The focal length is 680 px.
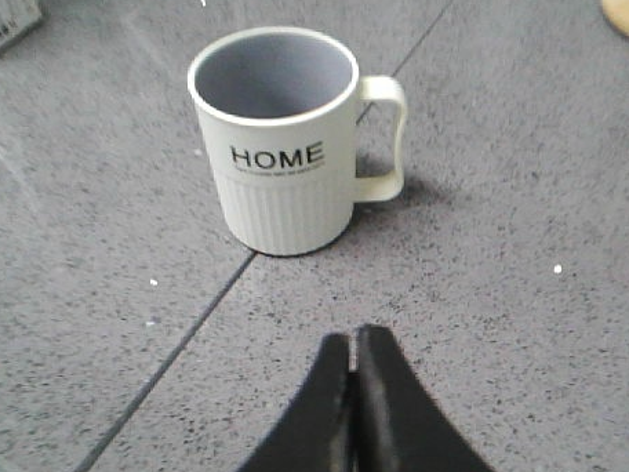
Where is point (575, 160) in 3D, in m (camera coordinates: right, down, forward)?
(0.163, -0.047, 0.414)

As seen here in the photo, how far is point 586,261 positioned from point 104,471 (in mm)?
257

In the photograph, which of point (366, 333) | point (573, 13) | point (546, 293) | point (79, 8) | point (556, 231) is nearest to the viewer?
point (366, 333)

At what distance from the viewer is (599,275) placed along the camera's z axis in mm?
353

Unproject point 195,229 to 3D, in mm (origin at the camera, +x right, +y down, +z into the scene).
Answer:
(-68, -4, 394)

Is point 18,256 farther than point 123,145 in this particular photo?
No

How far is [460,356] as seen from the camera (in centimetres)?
32.7

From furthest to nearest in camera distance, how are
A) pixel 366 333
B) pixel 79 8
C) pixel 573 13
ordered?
pixel 79 8 > pixel 573 13 > pixel 366 333

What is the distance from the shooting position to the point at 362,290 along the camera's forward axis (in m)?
0.36

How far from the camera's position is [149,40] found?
1.762ft

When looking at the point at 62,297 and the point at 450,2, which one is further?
the point at 450,2

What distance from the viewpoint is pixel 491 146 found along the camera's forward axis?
42.8cm

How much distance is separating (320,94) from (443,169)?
0.330ft

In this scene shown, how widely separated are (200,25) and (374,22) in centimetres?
14.1

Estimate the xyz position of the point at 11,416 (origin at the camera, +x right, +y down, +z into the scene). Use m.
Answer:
(-0.137, 0.081, 0.325)

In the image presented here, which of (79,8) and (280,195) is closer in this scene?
(280,195)

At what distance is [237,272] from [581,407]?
0.600 ft

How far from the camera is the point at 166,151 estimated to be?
0.44 metres

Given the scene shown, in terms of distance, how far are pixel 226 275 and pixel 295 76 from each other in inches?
4.45

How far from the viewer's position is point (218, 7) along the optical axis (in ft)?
1.86

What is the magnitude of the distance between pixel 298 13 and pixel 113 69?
154mm

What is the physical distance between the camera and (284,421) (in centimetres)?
8.5

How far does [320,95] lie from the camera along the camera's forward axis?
0.36 m
